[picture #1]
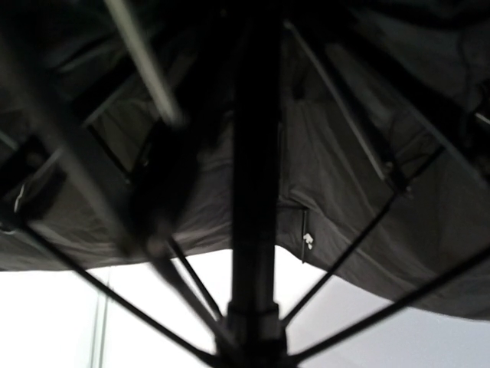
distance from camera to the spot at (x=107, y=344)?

Around 80 centimeters

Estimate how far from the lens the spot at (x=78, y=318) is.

Around 80 centimeters

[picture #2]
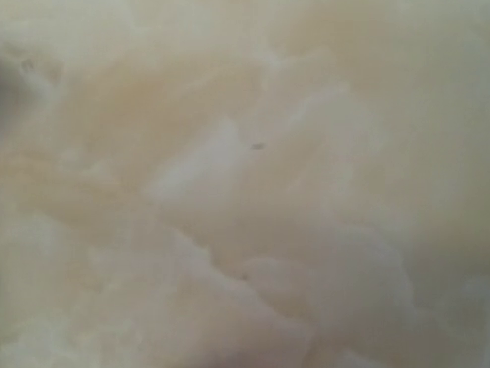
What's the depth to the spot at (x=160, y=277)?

Around 10 centimeters

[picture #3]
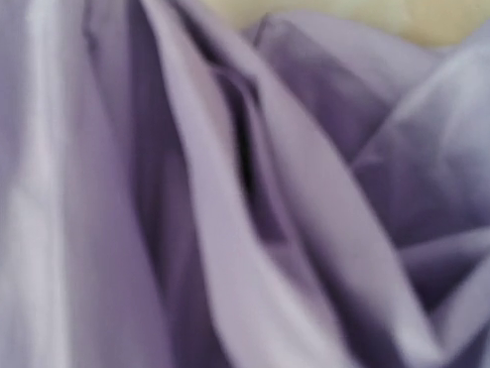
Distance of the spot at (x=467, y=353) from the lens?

Around 13 centimeters

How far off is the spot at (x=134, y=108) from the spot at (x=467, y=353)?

Around 12 centimeters

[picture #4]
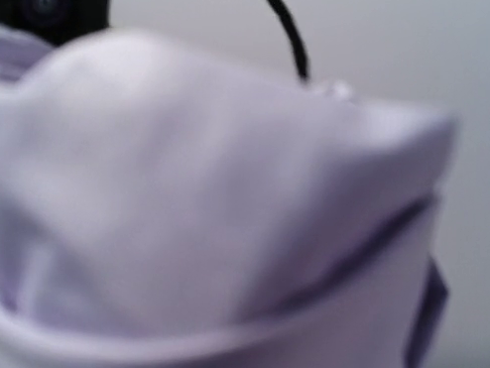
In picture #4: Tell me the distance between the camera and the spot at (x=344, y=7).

Around 59 centimeters

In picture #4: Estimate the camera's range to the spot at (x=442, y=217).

Around 67 centimeters

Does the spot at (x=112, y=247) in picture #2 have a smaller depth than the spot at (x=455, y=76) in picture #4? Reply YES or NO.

YES

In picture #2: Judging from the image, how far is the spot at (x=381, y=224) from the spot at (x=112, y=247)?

Around 6 centimeters

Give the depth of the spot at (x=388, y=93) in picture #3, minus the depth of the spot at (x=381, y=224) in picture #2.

5 centimeters

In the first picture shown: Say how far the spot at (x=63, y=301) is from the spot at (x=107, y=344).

Around 14 centimeters

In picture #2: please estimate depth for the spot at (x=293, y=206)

Around 10 centimeters

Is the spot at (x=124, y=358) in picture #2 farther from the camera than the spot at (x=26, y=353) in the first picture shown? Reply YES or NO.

NO

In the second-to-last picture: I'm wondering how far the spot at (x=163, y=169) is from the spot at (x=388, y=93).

Around 7 centimeters

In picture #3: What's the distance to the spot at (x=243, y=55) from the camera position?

Around 15 centimeters

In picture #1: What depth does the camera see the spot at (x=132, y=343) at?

Around 76 centimeters

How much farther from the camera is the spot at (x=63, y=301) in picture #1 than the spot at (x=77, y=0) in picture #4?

64 centimeters

